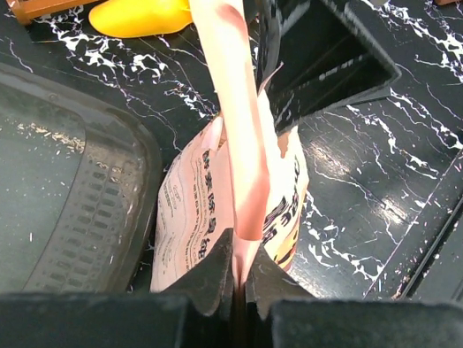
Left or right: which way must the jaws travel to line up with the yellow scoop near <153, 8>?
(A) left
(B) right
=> A
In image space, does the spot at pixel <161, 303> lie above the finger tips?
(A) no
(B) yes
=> A
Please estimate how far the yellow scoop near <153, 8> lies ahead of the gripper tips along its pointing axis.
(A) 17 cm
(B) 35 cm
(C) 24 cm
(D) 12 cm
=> B
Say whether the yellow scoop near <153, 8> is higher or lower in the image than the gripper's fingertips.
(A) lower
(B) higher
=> B
